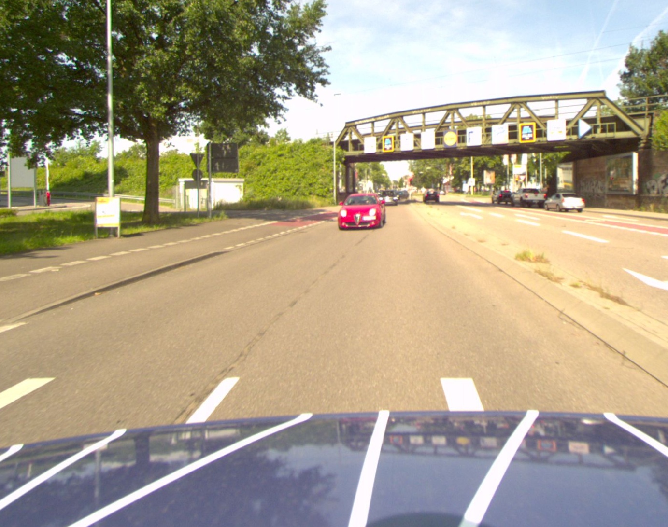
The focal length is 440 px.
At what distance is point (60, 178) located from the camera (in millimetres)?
83185

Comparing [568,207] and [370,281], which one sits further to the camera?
[568,207]

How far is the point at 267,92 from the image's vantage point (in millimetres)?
21521

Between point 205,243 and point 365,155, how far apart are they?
3338 centimetres

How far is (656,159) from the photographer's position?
2452cm

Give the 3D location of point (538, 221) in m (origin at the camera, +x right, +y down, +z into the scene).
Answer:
(9.77, -1.95, 19.90)

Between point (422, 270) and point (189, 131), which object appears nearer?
point (422, 270)

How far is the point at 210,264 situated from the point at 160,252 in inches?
85.3

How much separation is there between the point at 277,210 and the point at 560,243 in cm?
2237

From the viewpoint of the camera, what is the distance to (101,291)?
818 cm

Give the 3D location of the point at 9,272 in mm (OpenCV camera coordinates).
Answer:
(-6368, 90, 9743)

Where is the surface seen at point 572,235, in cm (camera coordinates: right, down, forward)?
(809, -92, 1409)

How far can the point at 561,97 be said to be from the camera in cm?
2924

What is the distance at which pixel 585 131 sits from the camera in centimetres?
2829

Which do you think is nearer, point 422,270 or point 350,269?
point 422,270

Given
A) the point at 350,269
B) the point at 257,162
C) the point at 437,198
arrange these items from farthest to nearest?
the point at 437,198 → the point at 257,162 → the point at 350,269

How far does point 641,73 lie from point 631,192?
1951cm

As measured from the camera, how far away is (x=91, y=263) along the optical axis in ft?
35.7

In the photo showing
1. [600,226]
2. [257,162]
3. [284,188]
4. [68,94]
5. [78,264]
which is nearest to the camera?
[78,264]

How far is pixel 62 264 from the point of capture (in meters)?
10.7

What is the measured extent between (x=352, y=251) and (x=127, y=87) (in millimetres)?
11864

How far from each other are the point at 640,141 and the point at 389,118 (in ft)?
70.0

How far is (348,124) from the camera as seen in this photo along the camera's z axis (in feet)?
142
